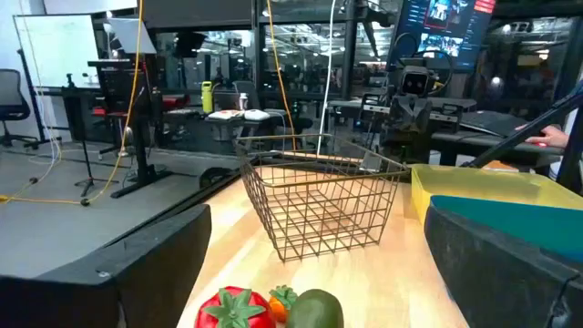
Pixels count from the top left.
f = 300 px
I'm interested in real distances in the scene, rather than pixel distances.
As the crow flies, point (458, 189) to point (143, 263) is 0.703 m.
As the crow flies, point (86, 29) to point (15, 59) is 1.162 m.
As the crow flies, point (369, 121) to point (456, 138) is 0.527 m.
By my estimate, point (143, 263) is 0.064 m from the camera.
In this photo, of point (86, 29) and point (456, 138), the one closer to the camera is point (456, 138).
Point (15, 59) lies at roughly 3.542 m from the camera.
